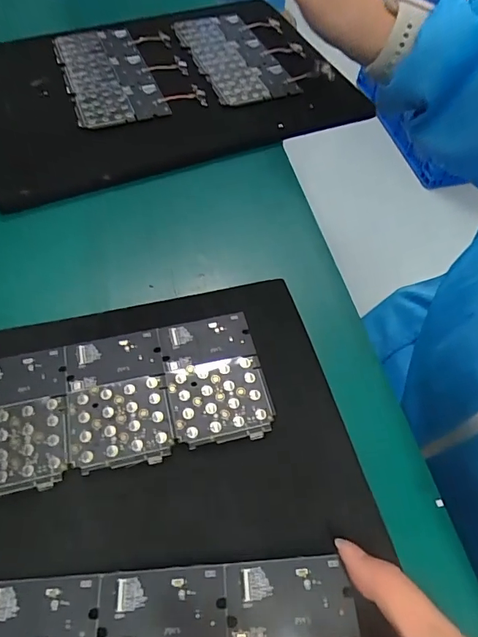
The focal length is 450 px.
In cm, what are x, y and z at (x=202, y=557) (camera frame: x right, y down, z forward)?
(-1.7, 11.1, 21.0)

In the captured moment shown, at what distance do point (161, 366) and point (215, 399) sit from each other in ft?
0.126

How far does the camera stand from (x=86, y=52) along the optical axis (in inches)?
17.49

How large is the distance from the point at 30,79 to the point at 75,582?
0.424 m

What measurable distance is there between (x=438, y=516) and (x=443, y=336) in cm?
9.5

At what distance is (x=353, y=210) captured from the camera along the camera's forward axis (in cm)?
57.9

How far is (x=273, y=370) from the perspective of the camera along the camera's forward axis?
27.1cm

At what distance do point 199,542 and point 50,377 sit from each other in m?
0.123

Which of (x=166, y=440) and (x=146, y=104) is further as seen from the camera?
(x=146, y=104)

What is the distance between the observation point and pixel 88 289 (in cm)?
41.4

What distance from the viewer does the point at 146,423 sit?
0.817 ft

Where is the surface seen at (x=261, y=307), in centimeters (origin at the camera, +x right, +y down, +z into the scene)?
(1.5, -0.7, 29.7)

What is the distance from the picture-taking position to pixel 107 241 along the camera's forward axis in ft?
1.290

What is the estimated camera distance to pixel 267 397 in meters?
0.260

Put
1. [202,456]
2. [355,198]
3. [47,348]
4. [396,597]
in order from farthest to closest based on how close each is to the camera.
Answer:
[355,198] > [47,348] > [202,456] > [396,597]

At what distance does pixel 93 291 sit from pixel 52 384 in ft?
0.564

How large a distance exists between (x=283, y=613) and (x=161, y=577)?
0.056 meters

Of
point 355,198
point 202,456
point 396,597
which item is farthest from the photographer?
point 355,198

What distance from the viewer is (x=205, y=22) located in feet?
1.605

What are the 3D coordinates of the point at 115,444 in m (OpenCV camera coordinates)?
(-0.066, 0.067, 0.242)

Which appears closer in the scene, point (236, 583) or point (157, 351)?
point (236, 583)

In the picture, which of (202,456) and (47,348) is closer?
(202,456)

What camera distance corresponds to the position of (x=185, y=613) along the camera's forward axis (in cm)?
19.7
